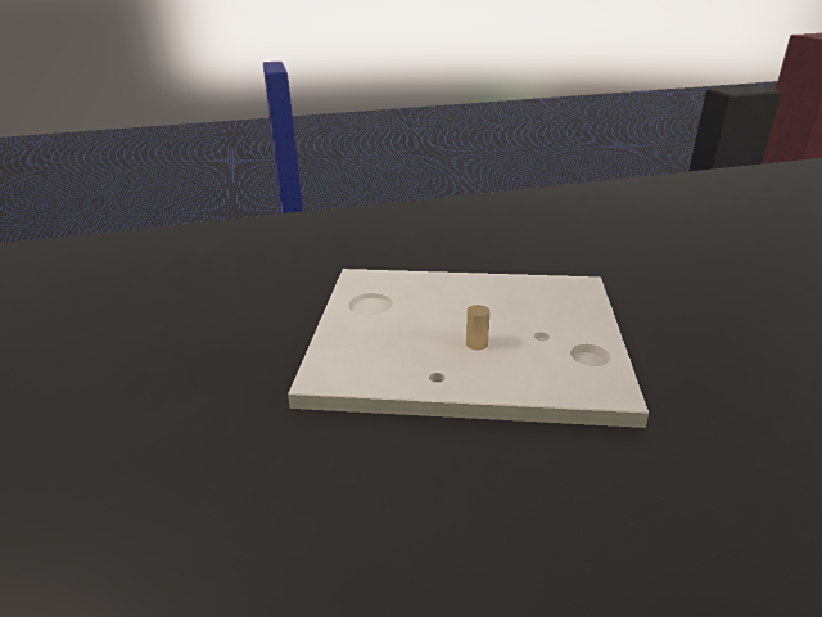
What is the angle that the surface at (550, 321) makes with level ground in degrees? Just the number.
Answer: 0
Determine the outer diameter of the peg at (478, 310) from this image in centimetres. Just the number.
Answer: 1.1
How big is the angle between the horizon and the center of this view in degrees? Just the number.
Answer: 30
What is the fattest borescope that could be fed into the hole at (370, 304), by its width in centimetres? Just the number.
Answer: 2.4
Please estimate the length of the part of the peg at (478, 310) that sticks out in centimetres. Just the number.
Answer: 1.9
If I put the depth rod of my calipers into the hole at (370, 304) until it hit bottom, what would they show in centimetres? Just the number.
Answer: 0.3
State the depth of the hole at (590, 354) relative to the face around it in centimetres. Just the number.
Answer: 0.5
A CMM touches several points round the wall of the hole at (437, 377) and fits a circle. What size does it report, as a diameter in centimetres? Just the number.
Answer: 0.7
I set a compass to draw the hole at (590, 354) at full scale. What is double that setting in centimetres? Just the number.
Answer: 1.9
